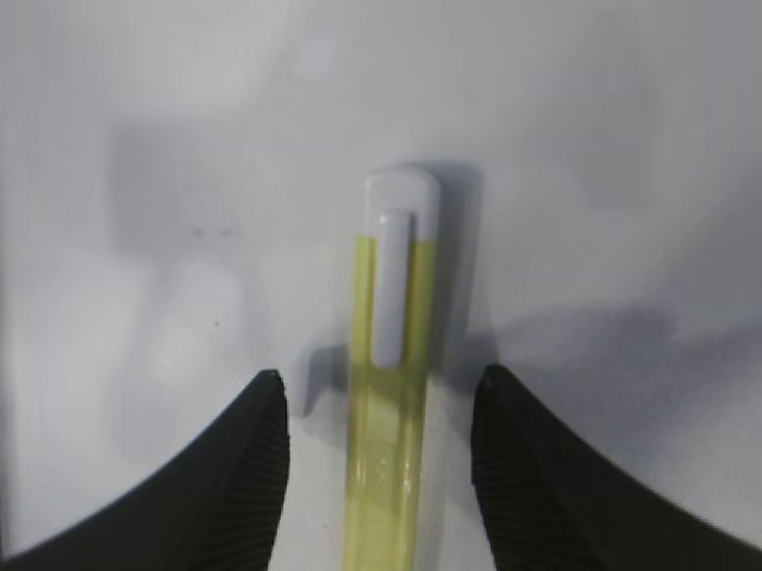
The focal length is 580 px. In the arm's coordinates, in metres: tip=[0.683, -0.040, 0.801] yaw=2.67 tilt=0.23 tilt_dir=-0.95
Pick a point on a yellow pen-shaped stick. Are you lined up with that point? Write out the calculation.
Yellow pen-shaped stick: pixel (392, 394)
Where the gripper would land: (377, 384)
Offset right in the picture ≈ 0.004 m
Offset up in the picture ≈ 0.002 m
Picture right, in the arm's axes = (cos(yaw), sin(yaw)) = (cos(2.67), sin(2.67)) = (-0.891, 0.454)
Picture up, in the arm's axes = (-sin(yaw), cos(yaw)) = (-0.454, -0.891)
Move = offset right × picture right + offset up × picture up = 0.004 × (-0.891, 0.454) + 0.002 × (-0.454, -0.891) = (-0.004, 0.000) m
Target = tip + move = (0.683, -0.040) + (-0.004, 0.000) = (0.679, -0.040) m
Length of the move = √((-0.004)² + 0.000²) = 0.004 m
Lined up (within 0.02 m)? 0.004 < 0.02, so yes
